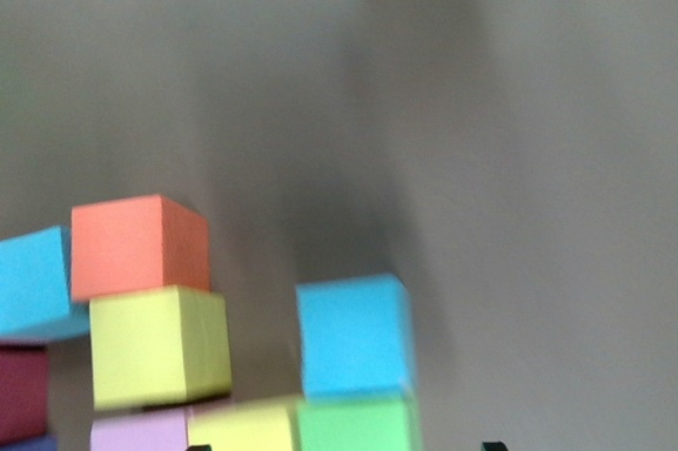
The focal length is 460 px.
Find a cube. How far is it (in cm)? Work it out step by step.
Pixel: (160, 345)
Edge pixels: (154, 290), (164, 404)
Apparent span = sqrt((164 - 154)**2 + (404 - 290)**2) = 114 px
Physical span ~ 6.7 cm
Depth = focal length * physical span / apparent span = 460 * 6.7 / 114 = 27.0 cm
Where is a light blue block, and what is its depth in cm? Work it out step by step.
Pixel: (356, 328)
Edge pixels: (352, 279), (359, 395)
Apparent span = sqrt((359 - 352)**2 + (395 - 279)**2) = 116 px
Physical span ~ 6.2 cm
Depth = focal length * physical span / apparent span = 460 * 6.2 / 116 = 24.6 cm
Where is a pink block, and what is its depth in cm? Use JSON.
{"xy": [136, 446], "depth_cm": 26.1}
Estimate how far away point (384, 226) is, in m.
0.32
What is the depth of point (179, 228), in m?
0.30
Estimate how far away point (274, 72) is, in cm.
34.7
